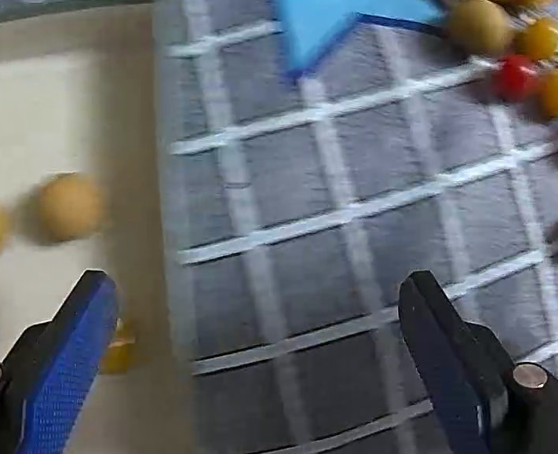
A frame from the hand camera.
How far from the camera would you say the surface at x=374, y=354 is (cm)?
18.5cm.
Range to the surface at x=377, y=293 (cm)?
18.8cm.
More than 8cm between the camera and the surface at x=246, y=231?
Yep.
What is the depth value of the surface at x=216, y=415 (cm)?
18.1cm.
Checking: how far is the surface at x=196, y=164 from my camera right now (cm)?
19.1cm.
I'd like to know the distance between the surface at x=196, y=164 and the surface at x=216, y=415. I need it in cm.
10.1cm.
